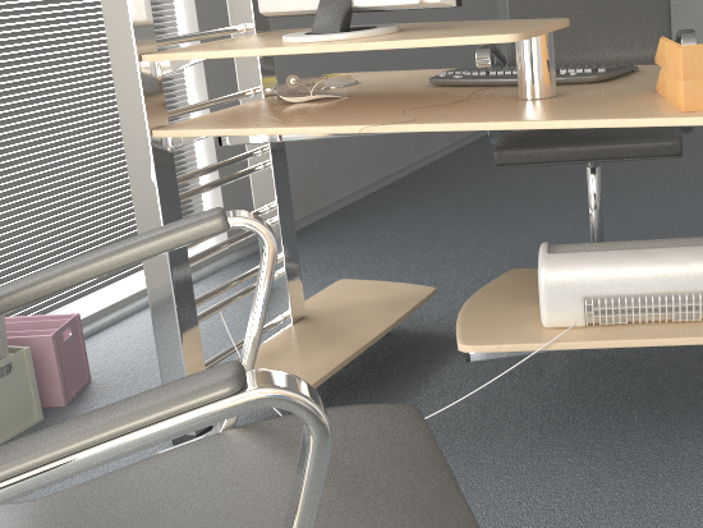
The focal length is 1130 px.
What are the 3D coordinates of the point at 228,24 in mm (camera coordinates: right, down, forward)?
(-451, -880, 4214)

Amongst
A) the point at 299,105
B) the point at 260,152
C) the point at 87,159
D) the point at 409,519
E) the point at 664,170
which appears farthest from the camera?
the point at 664,170

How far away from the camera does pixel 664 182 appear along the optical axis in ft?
15.8

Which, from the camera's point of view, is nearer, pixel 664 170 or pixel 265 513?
pixel 265 513

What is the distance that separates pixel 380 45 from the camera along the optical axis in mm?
2130

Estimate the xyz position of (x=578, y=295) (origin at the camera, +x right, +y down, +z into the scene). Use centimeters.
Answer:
(45, 6, 223)

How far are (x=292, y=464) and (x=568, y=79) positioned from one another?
5.04 feet

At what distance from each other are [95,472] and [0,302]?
1.40 meters

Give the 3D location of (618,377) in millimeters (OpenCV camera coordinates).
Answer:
(652, 279, 2736)

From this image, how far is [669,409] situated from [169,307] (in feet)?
3.75

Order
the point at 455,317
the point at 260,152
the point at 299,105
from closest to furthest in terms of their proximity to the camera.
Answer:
1. the point at 299,105
2. the point at 260,152
3. the point at 455,317

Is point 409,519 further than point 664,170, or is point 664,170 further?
point 664,170

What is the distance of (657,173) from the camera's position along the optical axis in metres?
5.00

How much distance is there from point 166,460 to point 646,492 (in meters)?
1.20

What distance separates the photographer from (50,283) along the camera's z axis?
125cm

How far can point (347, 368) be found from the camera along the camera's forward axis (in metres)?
3.01

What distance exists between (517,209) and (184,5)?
1541 millimetres

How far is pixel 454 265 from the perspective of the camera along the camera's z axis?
3.88 meters

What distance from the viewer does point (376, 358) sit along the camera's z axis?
306 centimetres

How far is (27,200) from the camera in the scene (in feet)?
11.3

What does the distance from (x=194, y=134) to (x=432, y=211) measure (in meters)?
2.44

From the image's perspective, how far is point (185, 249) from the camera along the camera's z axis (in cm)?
256

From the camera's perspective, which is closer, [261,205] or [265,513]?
[265,513]
